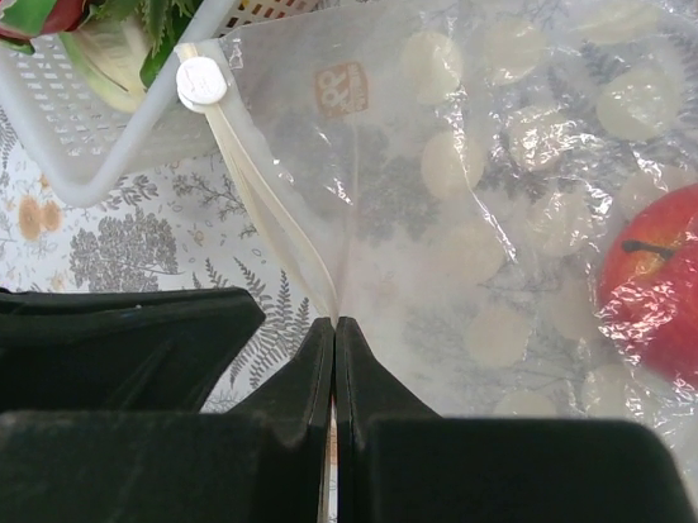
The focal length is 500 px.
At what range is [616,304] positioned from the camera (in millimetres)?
243

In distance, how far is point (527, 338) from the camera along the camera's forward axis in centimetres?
27.6

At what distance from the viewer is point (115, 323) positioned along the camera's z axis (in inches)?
5.81

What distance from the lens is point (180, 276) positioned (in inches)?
15.82

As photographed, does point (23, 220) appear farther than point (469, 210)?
Yes

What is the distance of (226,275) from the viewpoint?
37.7cm

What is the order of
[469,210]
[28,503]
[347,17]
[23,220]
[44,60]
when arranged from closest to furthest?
[28,503] < [469,210] < [347,17] < [44,60] < [23,220]

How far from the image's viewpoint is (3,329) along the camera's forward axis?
12.4cm

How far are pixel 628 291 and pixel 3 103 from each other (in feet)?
1.270

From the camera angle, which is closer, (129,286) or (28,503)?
(28,503)

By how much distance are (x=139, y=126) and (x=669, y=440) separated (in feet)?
1.009

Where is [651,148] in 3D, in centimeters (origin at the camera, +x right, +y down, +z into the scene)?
(14.4, -5.4, 23.8)

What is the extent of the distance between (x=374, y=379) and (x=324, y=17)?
278 mm

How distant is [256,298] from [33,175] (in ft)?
1.026

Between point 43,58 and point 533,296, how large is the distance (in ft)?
1.187

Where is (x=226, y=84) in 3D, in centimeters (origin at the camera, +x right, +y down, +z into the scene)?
(-3.9, -5.6, 15.6)

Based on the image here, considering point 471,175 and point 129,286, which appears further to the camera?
point 129,286

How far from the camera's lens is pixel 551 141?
0.259 metres

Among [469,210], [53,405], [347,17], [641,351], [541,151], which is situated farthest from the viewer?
[347,17]

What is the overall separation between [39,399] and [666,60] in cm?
28.1

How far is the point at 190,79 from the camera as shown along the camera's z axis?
0.150 metres

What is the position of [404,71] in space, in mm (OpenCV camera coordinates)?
(33, -113, 296)

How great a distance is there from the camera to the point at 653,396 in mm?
244
